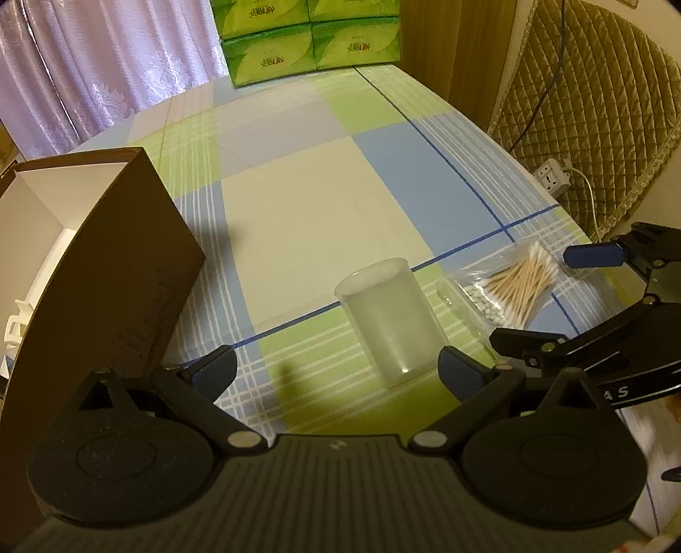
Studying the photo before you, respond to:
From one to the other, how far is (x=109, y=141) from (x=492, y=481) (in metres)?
0.576

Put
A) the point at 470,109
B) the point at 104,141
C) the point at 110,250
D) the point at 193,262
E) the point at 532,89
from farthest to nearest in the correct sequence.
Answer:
the point at 470,109, the point at 532,89, the point at 104,141, the point at 193,262, the point at 110,250

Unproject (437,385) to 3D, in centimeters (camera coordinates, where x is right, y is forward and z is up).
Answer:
(6.4, 19.1, -7.4)

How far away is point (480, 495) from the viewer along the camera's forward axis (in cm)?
4.2

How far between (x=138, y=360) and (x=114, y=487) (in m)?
0.172

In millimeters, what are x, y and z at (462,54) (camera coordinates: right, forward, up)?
(300, 598, 527)

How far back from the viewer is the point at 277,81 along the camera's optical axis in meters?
0.411

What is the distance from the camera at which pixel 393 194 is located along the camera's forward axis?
0.276 meters

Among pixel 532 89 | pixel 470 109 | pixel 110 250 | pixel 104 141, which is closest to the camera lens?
pixel 110 250

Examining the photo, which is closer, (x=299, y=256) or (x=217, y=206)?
(x=299, y=256)

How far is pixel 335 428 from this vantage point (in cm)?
18.1

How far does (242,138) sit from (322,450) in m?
0.355

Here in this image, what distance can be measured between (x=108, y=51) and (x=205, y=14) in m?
0.419

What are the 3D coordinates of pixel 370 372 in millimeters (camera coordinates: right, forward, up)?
(20, 199, -66)

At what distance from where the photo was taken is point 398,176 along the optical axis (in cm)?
28.8

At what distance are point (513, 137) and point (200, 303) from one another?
2.663 ft

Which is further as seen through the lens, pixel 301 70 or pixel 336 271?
pixel 301 70

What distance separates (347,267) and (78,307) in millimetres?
185

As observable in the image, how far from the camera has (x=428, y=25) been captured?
0.510m

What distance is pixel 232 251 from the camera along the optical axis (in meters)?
0.253

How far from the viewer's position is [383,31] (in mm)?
373

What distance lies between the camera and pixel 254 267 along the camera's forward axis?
24.3 centimetres
